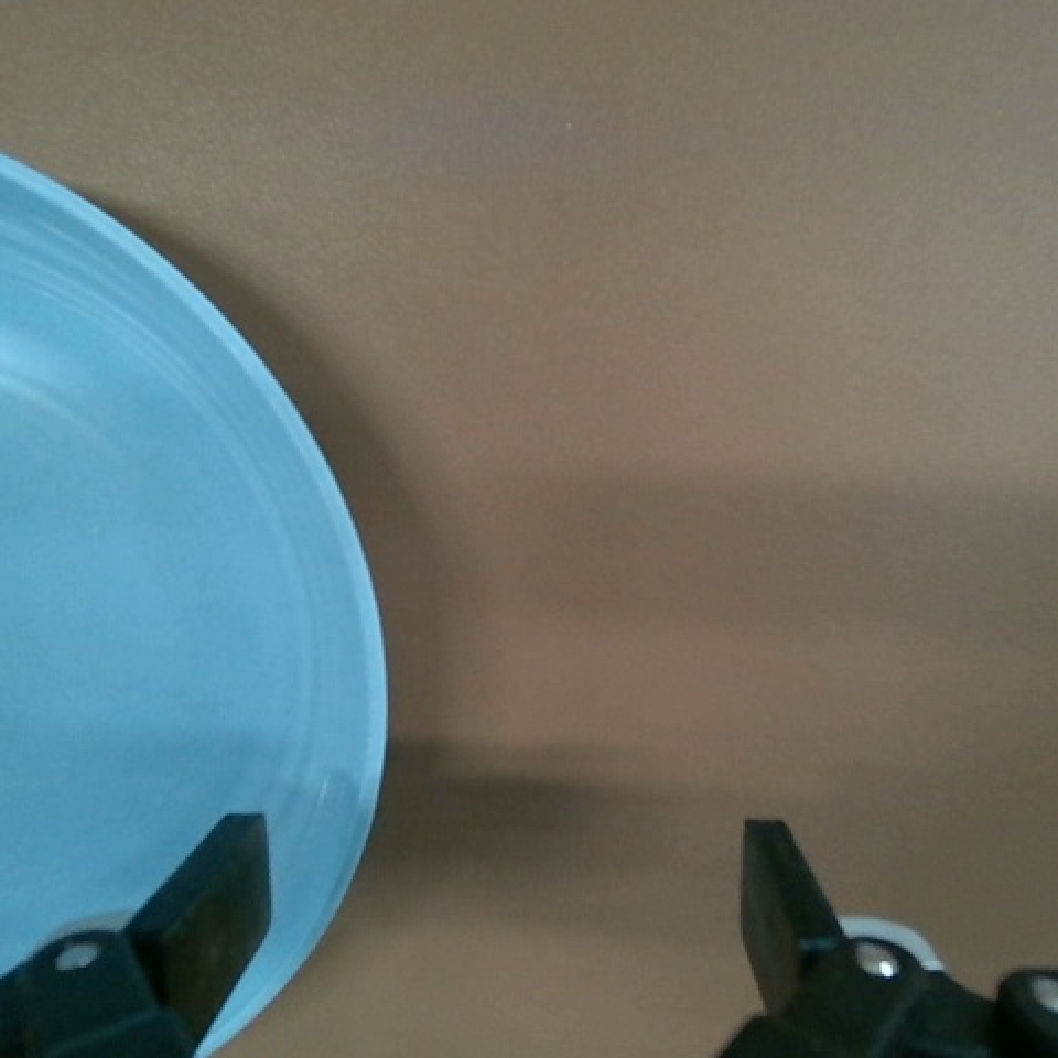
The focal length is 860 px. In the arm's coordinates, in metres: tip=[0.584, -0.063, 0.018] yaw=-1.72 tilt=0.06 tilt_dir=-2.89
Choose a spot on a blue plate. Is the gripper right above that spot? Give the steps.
Blue plate: pixel (120, 644)
Spot straight below the gripper: (516, 791)
Offset right in the picture ≈ -0.078 m
Offset up in the picture ≈ 0.036 m
Picture right, in the arm's axes = (cos(yaw), sin(yaw)) = (cos(-1.72), sin(-1.72)) = (-0.149, -0.989)
Picture up, in the arm's axes = (-sin(yaw), cos(yaw)) = (0.989, -0.149)
Move = offset right · picture right + offset up · picture up = -0.078 · (-0.149, -0.989) + 0.036 · (0.989, -0.149) = (0.047, 0.072) m
Target = tip + move = (0.584, -0.063) + (0.047, 0.072) = (0.631, 0.009) m
Length of the move = √(0.047² + 0.072²) = 0.086 m
Lined up (within 0.02 m)? 0.086 ≥ 0.02, so no
